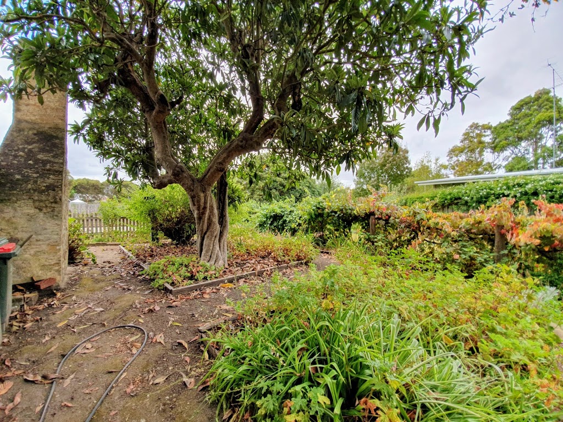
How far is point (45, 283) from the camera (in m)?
2.863
